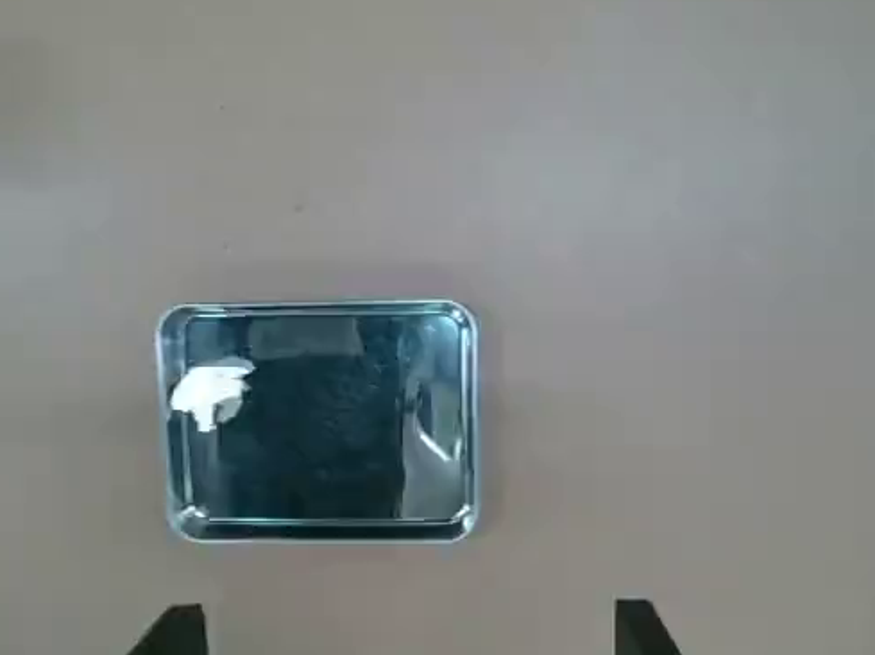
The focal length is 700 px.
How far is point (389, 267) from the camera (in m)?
0.57
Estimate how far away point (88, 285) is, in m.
0.59
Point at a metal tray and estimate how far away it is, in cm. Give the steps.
Pixel: (319, 421)
Opposite edges: (164, 422), (477, 419)
Size in the image = sqrt((477 - 164)^2 + (422 - 419)^2) = 313 px
Actual size: about 26.9 cm
Depth = focal length * actual size / size in the image = 700 * 26.9 / 313 = 60.2 cm
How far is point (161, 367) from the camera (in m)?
0.59
